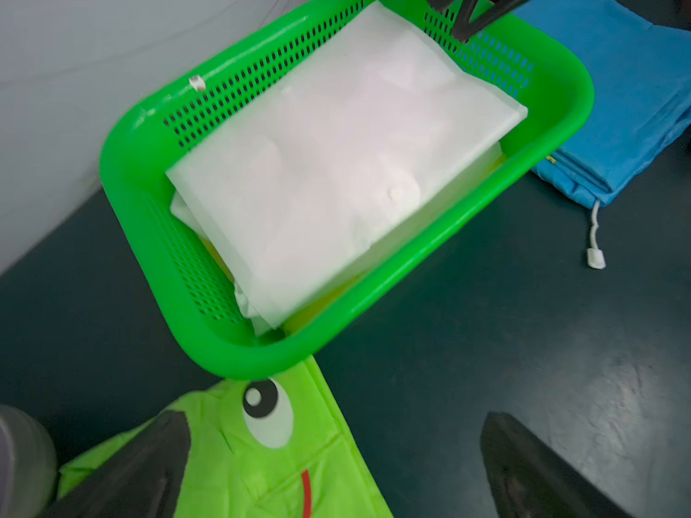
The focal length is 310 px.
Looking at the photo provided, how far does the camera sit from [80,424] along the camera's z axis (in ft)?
0.88

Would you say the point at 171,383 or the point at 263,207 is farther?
the point at 171,383

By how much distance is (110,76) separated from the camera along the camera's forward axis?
0.31 metres

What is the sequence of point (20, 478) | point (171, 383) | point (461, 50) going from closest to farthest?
point (20, 478) < point (171, 383) < point (461, 50)

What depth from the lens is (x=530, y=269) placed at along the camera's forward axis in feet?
0.98

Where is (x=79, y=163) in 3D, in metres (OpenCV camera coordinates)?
(-0.294, -0.098, 0.334)

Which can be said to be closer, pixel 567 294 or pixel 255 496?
pixel 255 496

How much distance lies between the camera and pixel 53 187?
1.070 ft

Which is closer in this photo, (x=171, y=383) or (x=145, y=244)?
(x=145, y=244)

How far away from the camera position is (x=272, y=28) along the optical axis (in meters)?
0.29

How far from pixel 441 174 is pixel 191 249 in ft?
0.71

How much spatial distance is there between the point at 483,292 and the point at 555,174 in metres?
0.14

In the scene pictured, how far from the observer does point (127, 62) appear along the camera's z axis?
315mm

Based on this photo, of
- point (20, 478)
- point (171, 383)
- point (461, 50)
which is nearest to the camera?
point (20, 478)

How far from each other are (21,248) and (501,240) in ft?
1.68

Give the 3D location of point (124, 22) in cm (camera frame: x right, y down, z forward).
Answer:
(-21.3, -21.3, 29.2)

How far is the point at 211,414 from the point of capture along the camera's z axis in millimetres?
249

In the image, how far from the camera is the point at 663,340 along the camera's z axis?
0.27 meters

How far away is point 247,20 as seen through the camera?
390mm

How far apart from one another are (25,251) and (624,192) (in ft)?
2.11

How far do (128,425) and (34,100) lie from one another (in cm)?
28.7

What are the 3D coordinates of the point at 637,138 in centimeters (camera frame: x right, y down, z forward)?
(28.6, -11.1, 31.1)

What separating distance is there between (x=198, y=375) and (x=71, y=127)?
27.0 cm
